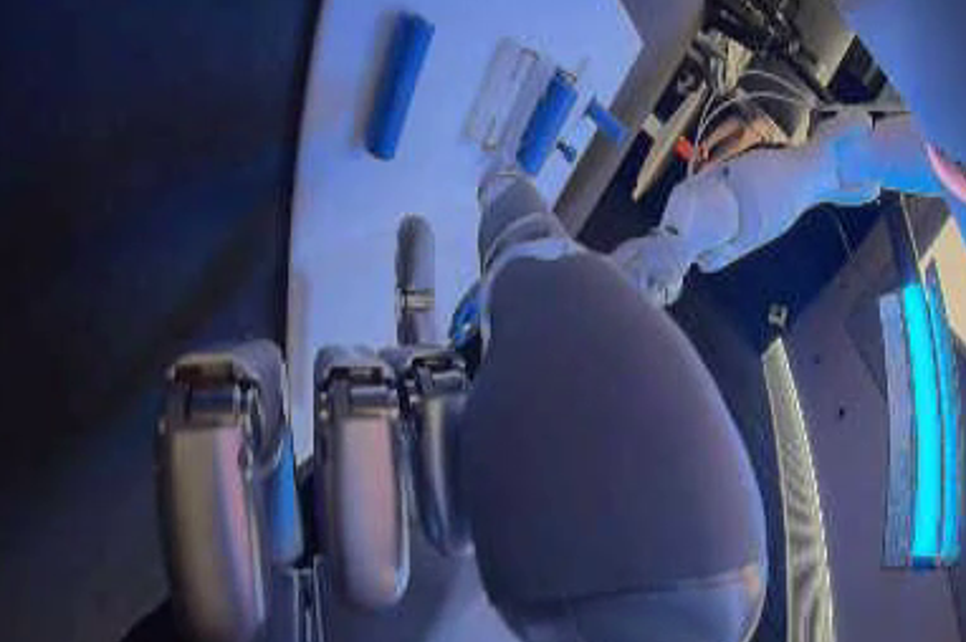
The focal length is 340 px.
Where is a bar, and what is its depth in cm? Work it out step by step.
Position in the image: (403, 84)
Opposite edges: (375, 154), (417, 19)
Size in pixels = √((417 − 375)² + (154 − 19)²) = 141 px
Actual size ≈ 4.9 cm
Depth = focal length × actual size ÷ size in pixels = 340 × 4.9 ÷ 141 = 11.8 cm
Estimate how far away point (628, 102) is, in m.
0.456
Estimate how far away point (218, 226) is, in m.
0.111
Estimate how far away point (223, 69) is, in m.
0.079
